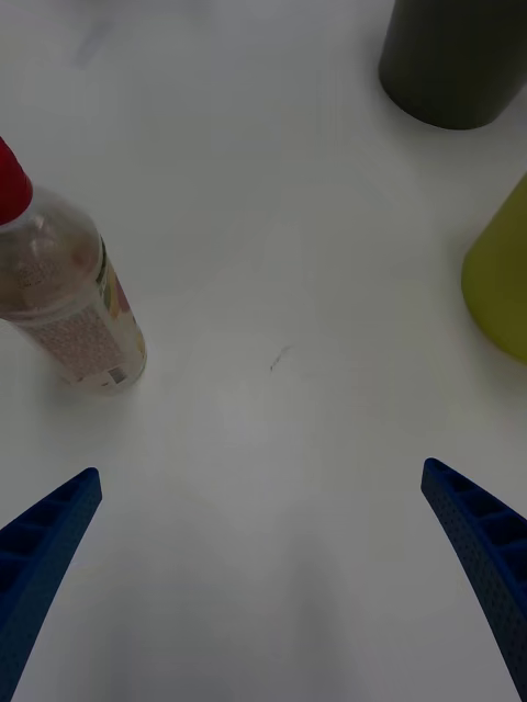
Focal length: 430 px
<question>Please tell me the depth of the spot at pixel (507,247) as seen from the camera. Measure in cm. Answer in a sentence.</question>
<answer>The spot at pixel (507,247) is at a depth of 33.5 centimetres.</answer>
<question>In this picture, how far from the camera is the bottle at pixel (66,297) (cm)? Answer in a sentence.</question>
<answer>From the viewpoint of this photo, the bottle at pixel (66,297) is 19.9 centimetres away.</answer>
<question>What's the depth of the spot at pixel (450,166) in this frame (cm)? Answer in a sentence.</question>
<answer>In camera coordinates, the spot at pixel (450,166) has a depth of 45.6 centimetres.</answer>
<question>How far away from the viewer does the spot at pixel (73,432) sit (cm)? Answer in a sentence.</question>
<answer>The range from the camera to the spot at pixel (73,432) is 31.7 centimetres.</answer>
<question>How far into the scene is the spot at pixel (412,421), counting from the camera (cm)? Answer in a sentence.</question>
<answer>The distance between the lens and the spot at pixel (412,421) is 35.1 centimetres.</answer>
